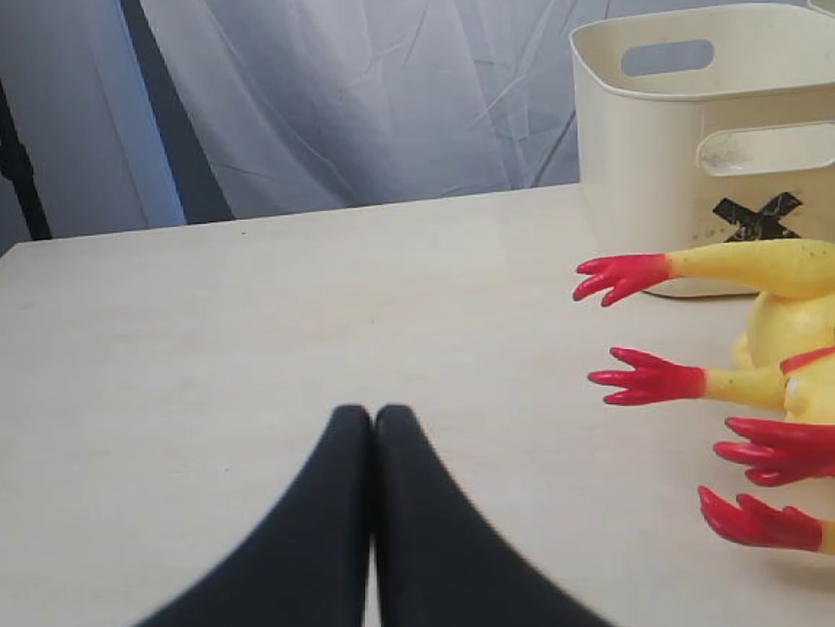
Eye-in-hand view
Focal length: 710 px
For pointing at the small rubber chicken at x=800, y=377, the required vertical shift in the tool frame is down.
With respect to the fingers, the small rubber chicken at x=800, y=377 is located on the right.
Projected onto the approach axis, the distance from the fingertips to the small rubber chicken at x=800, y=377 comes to 160 millimetres.
